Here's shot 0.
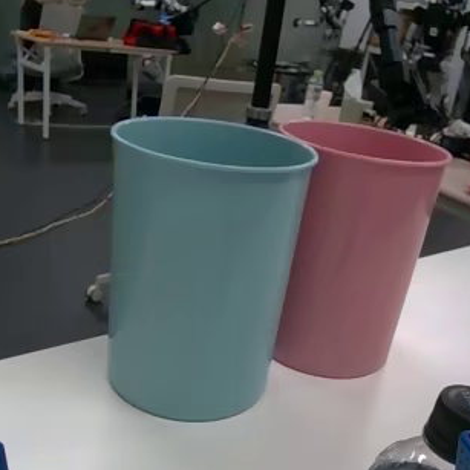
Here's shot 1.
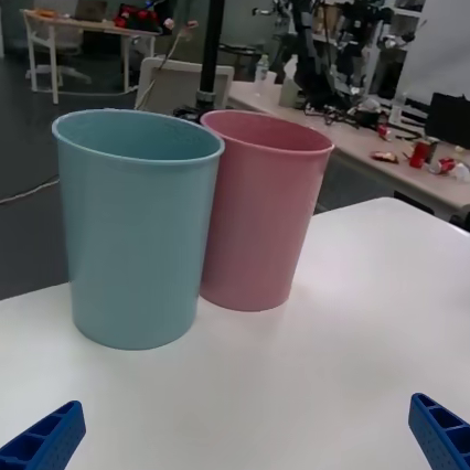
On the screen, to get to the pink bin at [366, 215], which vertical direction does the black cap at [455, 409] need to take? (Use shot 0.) Up.
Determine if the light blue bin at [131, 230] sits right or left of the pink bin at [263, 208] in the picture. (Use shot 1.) Left.
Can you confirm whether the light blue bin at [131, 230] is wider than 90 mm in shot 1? Yep.
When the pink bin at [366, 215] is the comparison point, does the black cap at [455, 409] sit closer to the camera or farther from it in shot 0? Closer.
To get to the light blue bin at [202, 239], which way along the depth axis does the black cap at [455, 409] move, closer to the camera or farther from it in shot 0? Farther.
